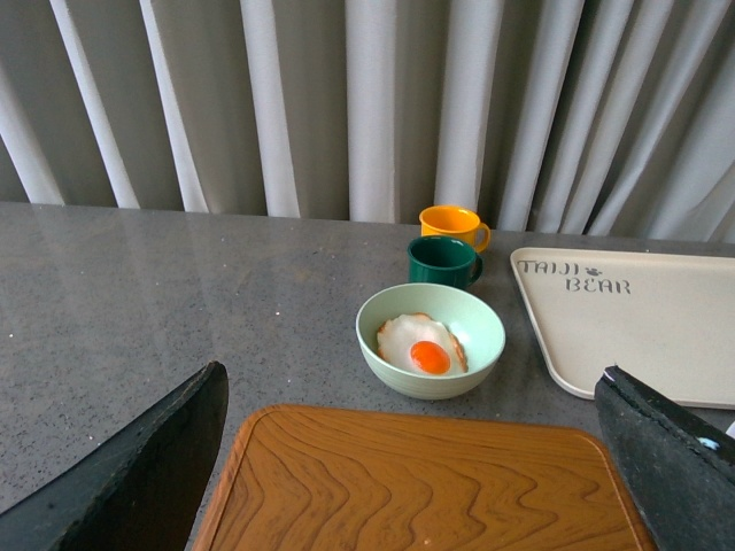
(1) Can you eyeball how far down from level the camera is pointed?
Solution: 32 deg
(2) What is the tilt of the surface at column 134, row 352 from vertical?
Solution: 90 deg
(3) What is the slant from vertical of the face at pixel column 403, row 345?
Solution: 79 deg
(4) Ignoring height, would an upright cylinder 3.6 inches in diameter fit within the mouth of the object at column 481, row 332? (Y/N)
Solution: Y
